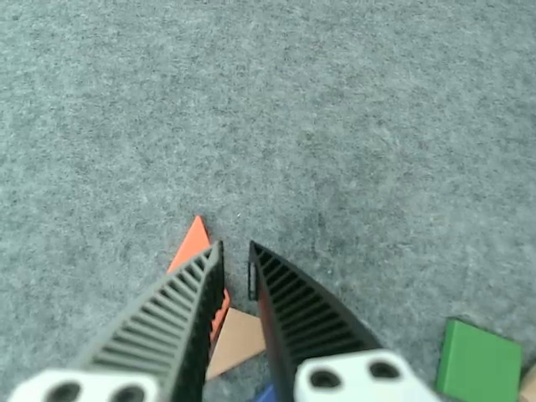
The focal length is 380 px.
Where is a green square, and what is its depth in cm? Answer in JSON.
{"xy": [481, 362], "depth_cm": 18.2}
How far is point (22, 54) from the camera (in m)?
0.236
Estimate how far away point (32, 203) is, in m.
0.200
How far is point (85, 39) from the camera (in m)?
0.245
